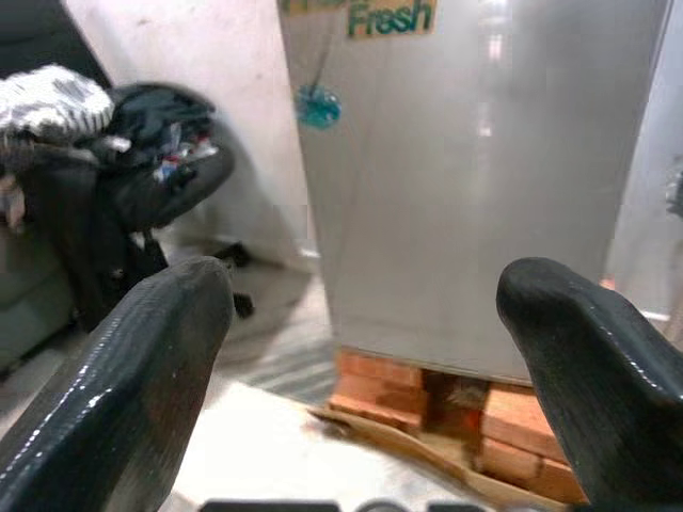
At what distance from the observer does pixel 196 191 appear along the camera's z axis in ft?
3.636

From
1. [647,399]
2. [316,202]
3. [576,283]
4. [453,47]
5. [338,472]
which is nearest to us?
[647,399]

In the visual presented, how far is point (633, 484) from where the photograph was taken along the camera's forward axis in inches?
2.51

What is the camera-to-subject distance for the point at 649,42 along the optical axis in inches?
17.59

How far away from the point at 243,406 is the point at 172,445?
3.462 ft

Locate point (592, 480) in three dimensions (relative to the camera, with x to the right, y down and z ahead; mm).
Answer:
(43, 38, 72)

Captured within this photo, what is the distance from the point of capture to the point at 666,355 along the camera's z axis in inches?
2.48

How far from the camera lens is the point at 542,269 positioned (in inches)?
3.63

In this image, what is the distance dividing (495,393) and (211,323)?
79.5 centimetres

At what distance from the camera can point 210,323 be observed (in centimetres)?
8.8

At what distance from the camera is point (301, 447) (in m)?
0.941

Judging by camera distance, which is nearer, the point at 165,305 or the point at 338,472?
the point at 165,305

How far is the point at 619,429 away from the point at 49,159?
1.182 m

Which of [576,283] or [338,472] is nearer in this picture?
[576,283]

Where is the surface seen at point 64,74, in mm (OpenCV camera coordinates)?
(-673, -448, 1047)

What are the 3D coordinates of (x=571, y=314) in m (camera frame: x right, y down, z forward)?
(0.042, 0.010, 0.077)

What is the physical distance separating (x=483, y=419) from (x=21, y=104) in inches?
45.47

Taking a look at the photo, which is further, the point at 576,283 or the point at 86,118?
the point at 86,118

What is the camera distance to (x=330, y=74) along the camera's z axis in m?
0.598

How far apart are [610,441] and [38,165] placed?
1.197 m

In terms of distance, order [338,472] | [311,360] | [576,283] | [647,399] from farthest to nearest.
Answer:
1. [311,360]
2. [338,472]
3. [576,283]
4. [647,399]

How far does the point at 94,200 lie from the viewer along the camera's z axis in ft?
3.207

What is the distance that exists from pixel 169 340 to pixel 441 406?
0.989m
